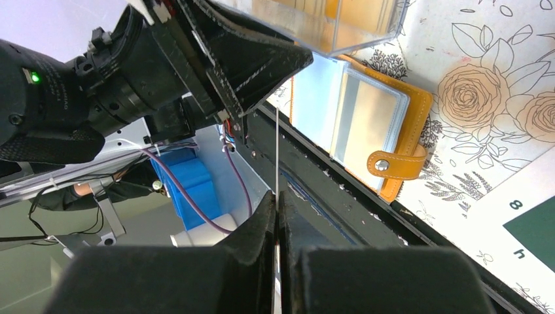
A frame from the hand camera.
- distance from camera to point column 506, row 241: 179 millimetres
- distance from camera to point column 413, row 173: 205 millimetres
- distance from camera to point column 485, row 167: 177 millimetres
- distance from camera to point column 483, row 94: 164 millimetres
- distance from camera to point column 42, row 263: 2683 millimetres
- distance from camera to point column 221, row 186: 774 millimetres
